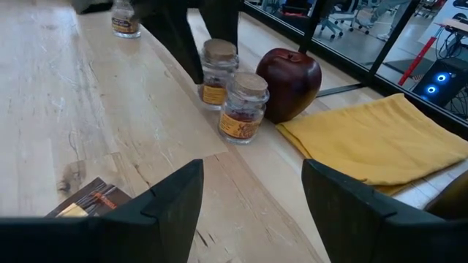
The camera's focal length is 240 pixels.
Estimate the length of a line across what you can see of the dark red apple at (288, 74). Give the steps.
Physical size ~ 6.8 cm
Opposite edges: (283, 49), (297, 114)
Size in pixels = sqrt((297 - 283)**2 + (114 - 49)**2) = 66 px
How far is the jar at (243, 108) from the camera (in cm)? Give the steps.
Physical size ~ 6.6 cm
Opposite edges: (234, 142), (253, 73)
Size in pixels = sqrt((253 - 234)**2 + (142 - 73)**2) = 72 px
Depth = focal length * physical size / size in pixels = 240 * 6.6 / 72 = 22.0 cm
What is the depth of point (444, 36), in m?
2.394
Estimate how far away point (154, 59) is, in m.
0.327
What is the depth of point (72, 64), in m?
0.275
